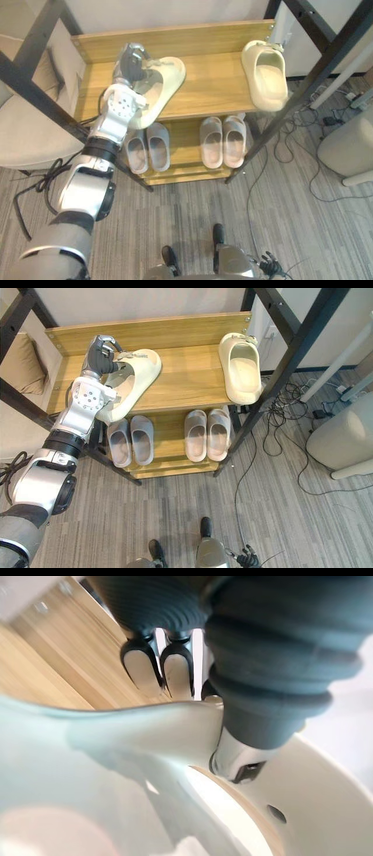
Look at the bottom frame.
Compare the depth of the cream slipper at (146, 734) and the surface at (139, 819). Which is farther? the surface at (139, 819)
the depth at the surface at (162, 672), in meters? 0.111 m
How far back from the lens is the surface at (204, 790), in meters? 0.127 m
